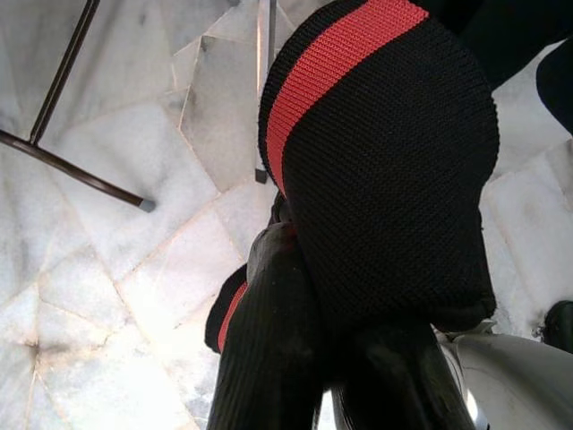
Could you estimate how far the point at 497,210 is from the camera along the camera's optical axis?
0.66 metres

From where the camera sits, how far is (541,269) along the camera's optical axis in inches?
25.07

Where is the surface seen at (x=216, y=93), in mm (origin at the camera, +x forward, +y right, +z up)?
(739, -149, 238)

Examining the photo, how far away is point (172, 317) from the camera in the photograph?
0.70 metres

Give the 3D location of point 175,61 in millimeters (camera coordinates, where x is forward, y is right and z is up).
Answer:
(764, -241, 315)

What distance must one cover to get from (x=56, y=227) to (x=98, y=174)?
0.474 ft

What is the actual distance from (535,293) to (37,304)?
965 mm

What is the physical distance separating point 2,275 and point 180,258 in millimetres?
401

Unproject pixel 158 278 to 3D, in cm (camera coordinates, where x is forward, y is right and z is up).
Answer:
(71.1, -25.6, -13.3)

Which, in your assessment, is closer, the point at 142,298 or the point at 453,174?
the point at 453,174

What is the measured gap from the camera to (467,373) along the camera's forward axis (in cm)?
31.8

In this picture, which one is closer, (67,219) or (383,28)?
(383,28)

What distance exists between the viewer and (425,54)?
64 millimetres

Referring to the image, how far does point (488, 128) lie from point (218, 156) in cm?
68.6

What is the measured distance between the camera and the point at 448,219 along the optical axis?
2.36 inches

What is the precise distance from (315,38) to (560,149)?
777mm

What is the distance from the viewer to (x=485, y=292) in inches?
2.39

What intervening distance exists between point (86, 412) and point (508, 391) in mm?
768

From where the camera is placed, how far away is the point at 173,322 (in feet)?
2.29

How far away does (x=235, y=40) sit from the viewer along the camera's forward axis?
29.40 inches

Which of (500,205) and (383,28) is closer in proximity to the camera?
(383,28)
